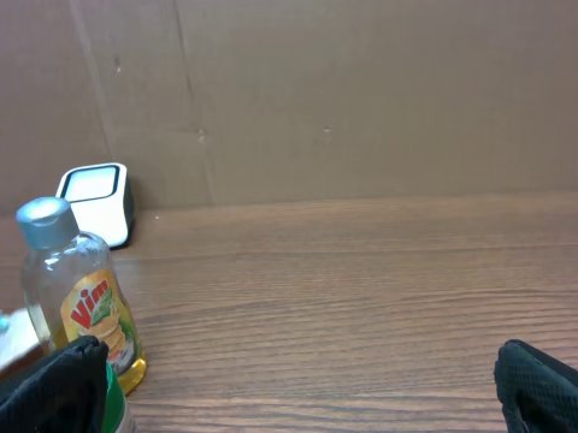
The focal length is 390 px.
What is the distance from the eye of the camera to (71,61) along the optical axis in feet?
1.869

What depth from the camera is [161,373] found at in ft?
1.103

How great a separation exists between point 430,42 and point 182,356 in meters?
0.494

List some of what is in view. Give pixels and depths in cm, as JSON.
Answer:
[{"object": "bottle", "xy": [80, 306], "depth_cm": 27.4}]

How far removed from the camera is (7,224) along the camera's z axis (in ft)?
2.158

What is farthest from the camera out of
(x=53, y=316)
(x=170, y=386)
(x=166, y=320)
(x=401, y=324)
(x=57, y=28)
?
(x=57, y=28)

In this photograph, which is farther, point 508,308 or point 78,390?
point 508,308

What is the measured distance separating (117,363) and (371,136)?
0.447 m

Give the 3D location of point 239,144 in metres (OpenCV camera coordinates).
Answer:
(-0.076, -0.110, 0.607)

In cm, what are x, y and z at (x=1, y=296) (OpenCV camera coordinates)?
(-32.9, 9.2, 46.4)

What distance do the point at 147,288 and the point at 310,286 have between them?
186 millimetres

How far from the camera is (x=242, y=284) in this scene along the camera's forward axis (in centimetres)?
44.4

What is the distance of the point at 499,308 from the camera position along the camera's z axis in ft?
1.201

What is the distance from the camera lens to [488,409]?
0.274 metres

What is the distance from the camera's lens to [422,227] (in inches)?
20.60

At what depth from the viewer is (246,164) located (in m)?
0.620

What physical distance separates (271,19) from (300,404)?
18.49 inches

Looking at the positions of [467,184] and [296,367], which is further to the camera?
[467,184]
